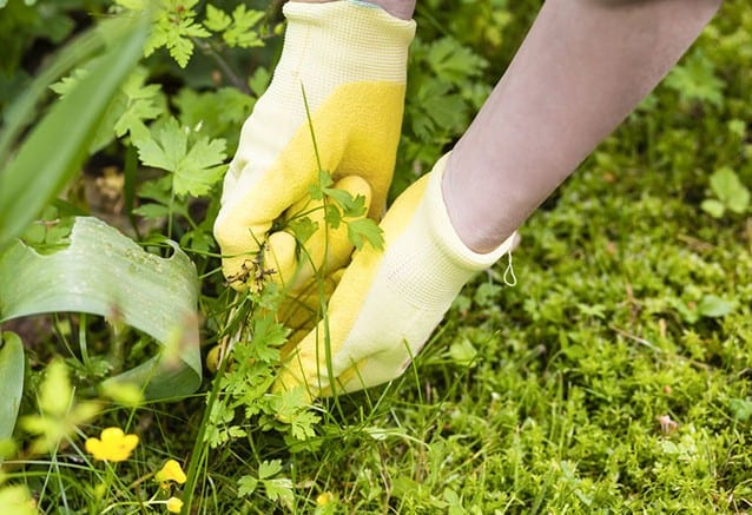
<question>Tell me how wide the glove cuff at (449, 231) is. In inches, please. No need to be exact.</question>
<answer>about 3 in</answer>
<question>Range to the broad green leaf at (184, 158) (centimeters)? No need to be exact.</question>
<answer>about 109 cm</answer>
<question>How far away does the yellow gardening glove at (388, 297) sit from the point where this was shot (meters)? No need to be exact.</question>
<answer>about 1.03 m</answer>
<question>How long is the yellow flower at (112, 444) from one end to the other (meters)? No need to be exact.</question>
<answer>about 0.03 m</answer>
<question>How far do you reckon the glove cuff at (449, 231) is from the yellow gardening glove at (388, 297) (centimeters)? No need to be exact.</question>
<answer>about 7 cm</answer>
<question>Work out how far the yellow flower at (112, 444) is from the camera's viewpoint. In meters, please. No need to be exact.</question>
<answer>about 0.88 m</answer>
